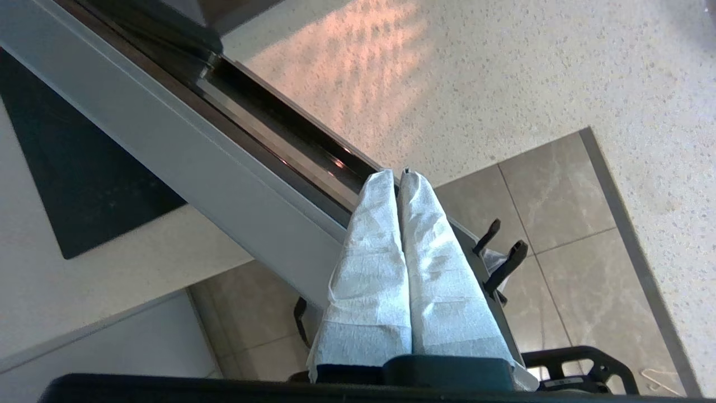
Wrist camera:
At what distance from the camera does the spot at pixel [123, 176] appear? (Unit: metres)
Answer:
0.484 metres
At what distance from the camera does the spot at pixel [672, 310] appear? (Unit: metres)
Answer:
0.362 metres
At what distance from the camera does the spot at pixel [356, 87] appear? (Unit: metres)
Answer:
0.412 metres
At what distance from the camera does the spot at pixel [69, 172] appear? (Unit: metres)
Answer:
0.505 metres
